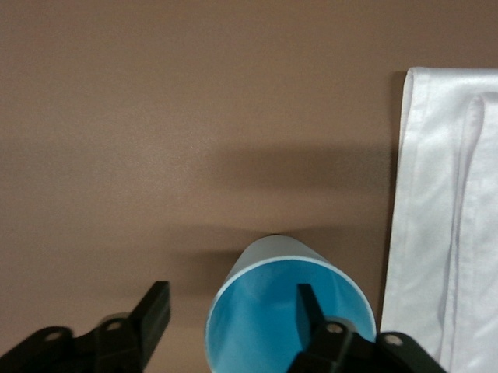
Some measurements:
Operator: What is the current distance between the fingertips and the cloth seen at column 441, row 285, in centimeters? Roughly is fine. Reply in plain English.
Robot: The cloth sits 15 centimetres from the gripper's fingertips.
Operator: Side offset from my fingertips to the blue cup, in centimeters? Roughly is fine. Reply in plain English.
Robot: Compared with the fingertips, the blue cup sits off to the side by 1 centimetre right.
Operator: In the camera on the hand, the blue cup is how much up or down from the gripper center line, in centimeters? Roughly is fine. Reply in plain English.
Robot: Looking through the wrist camera, the vertical separation between the gripper's forward line and the blue cup is 3 centimetres down.
